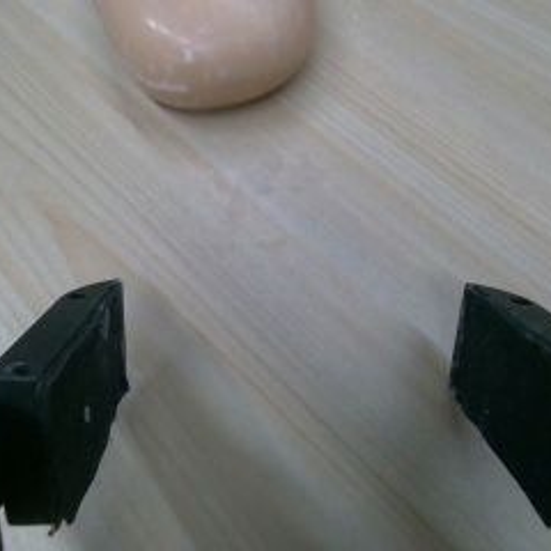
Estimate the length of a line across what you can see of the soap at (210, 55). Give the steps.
True span ≈ 4.6 cm
Opposite edges: (122, 55), (306, 55)
Apparent span = 306 - 122 = 184 px
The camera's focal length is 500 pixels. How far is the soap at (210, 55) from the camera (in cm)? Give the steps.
Depth = focal length × true span / apparent span = 500 × 4.6 / 184 = 12.5 cm
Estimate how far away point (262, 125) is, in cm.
13.4
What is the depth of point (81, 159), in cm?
13.3
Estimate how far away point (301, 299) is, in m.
0.116
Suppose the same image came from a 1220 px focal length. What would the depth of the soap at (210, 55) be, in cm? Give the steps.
Depth = focal length × true span / apparent span = 1220 × 4.6 / 184 = 30.5 cm
